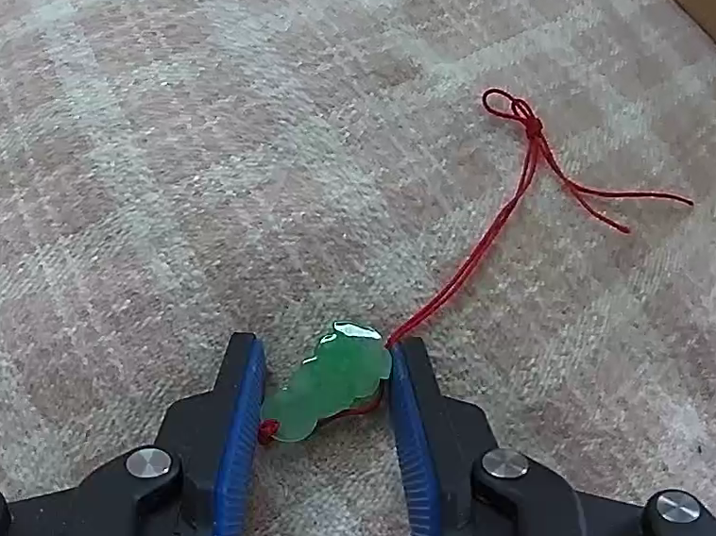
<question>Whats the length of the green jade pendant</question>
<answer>Approx. 3.1 centimetres</answer>
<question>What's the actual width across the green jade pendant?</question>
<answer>Approx. 1.4 centimetres</answer>
